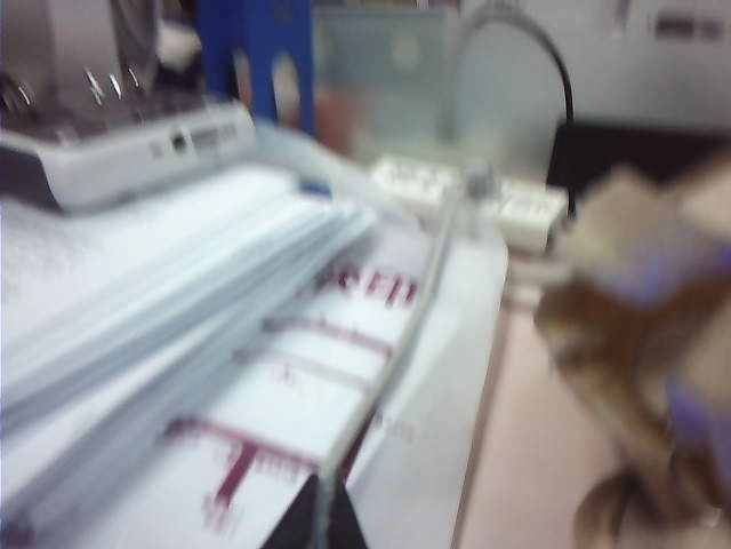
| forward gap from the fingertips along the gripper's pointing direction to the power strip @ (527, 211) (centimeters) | 36.4 |
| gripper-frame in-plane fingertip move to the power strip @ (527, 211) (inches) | right: 5.5 / down: 3.6 |
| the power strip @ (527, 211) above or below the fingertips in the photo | above |
